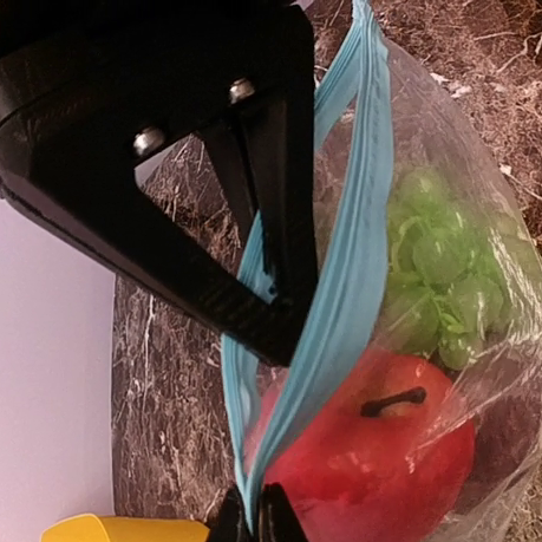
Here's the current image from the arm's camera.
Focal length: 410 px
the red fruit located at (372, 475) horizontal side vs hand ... Right
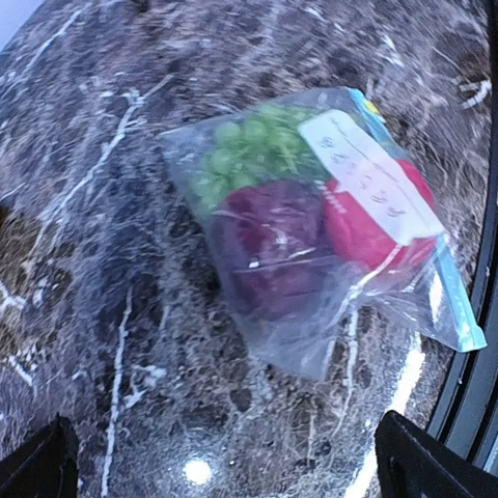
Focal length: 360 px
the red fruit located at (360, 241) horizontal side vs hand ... Right
